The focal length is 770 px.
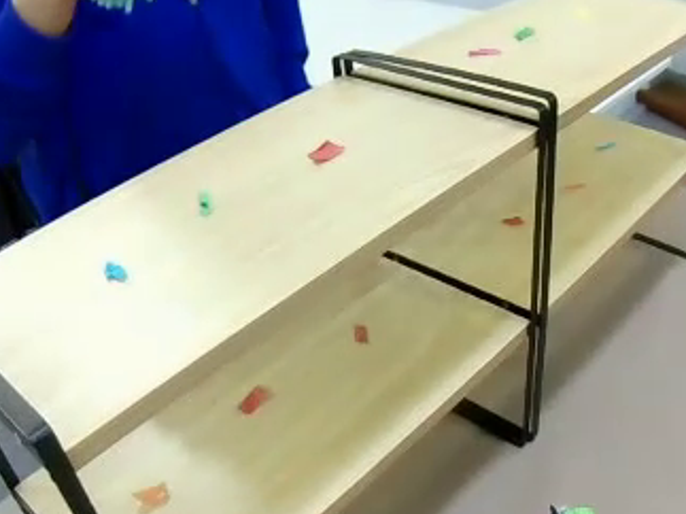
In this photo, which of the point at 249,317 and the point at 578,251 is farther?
the point at 578,251

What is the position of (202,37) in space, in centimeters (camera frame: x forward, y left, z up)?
(93.2, 17.3, 27.8)

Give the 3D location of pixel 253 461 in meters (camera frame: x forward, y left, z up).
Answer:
(0.541, 0.065, -0.148)

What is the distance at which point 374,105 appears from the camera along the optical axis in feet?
1.96

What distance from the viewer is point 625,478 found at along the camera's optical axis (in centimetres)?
68.0

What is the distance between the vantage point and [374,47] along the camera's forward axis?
1.79 metres

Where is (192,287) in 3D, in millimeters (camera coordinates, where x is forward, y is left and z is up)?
(415, 82, -16)

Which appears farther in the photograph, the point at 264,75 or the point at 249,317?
the point at 264,75

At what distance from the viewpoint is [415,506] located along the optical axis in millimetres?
684

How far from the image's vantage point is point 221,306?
398 mm

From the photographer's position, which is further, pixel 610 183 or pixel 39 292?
pixel 610 183

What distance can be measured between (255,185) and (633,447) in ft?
1.52

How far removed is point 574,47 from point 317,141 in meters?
0.28

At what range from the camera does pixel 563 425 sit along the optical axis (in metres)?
0.75

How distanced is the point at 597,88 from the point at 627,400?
13.66 inches

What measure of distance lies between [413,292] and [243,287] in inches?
12.08

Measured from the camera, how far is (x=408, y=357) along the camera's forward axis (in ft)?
2.03

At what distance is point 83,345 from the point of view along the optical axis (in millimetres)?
382

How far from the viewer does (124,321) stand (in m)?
0.40

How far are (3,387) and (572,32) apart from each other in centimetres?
60.6

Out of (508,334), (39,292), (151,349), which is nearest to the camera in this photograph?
(151,349)

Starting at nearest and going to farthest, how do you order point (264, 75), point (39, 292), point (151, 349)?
point (151, 349)
point (39, 292)
point (264, 75)

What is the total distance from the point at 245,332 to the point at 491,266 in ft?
1.25
